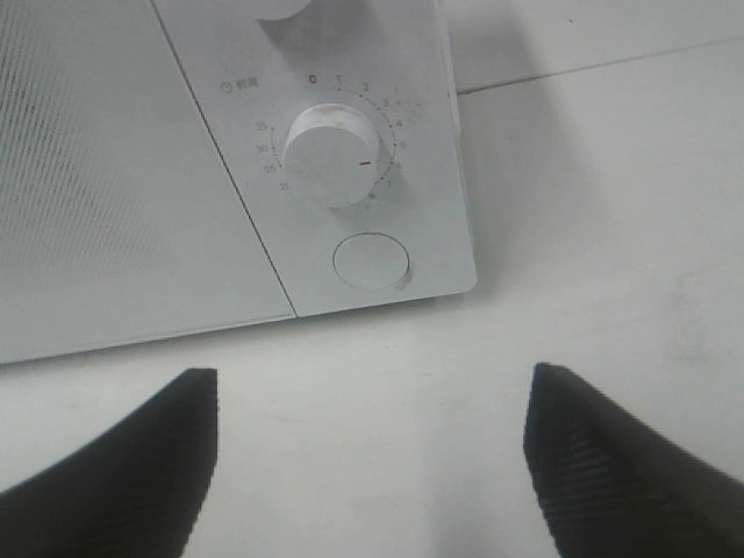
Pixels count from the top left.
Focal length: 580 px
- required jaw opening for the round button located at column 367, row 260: 3.3 cm
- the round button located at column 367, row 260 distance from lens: 25.5 cm
